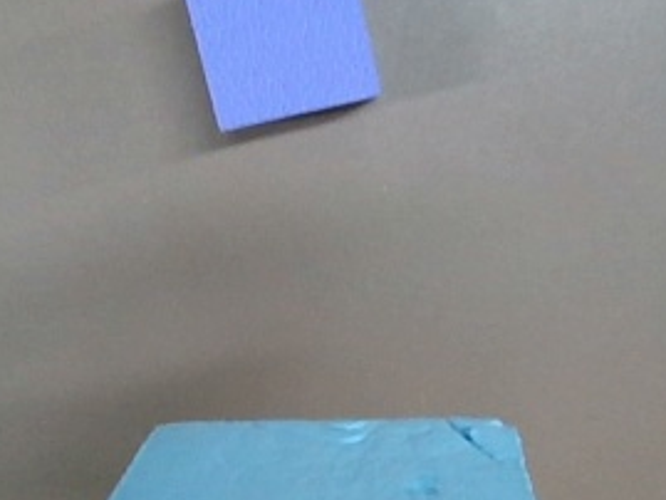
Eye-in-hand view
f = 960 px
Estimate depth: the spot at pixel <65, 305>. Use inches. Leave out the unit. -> 16.3
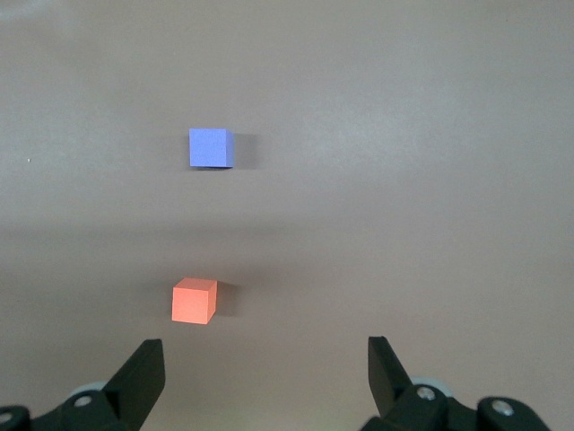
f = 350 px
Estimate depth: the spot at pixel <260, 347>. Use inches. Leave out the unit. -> 25.9
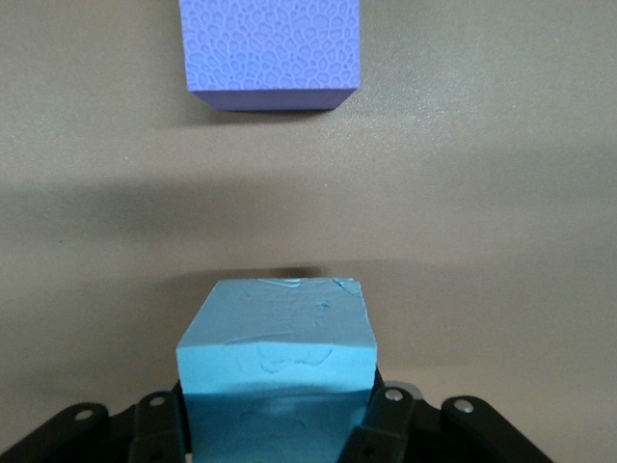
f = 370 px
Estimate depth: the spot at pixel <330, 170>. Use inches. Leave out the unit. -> 7.4
